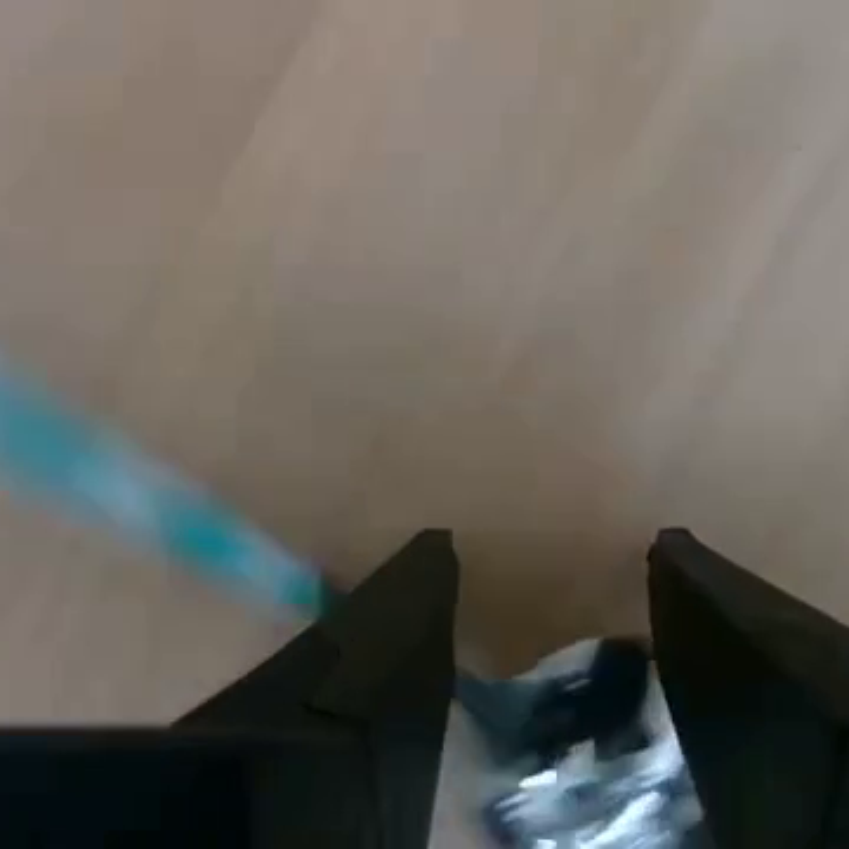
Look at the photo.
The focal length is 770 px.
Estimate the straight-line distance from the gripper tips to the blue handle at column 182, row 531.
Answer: 4.9 cm
